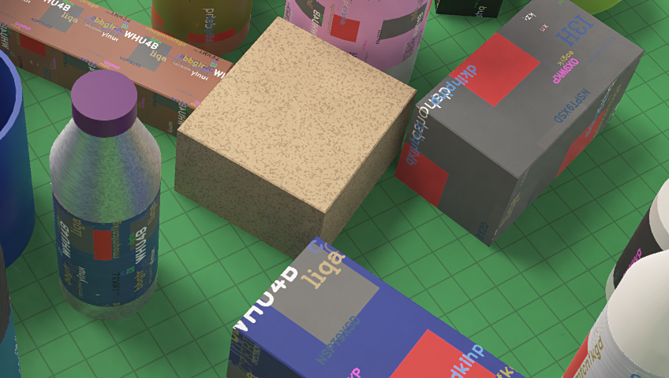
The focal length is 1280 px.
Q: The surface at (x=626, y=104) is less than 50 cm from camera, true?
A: no
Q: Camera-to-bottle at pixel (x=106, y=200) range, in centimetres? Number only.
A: 61.1
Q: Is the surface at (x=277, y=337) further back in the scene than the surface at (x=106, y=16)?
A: no
